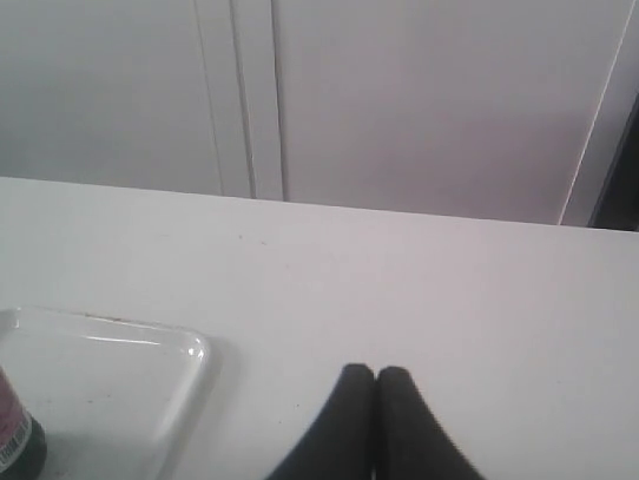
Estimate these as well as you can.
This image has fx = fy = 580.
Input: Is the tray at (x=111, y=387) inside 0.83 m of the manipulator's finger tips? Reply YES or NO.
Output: YES
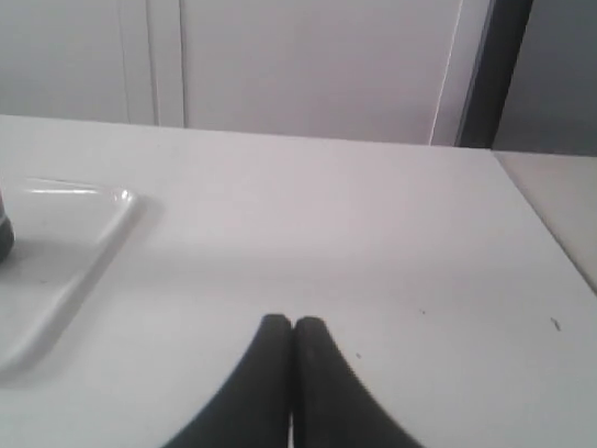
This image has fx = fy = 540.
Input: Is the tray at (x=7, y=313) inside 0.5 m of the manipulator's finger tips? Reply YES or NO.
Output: YES
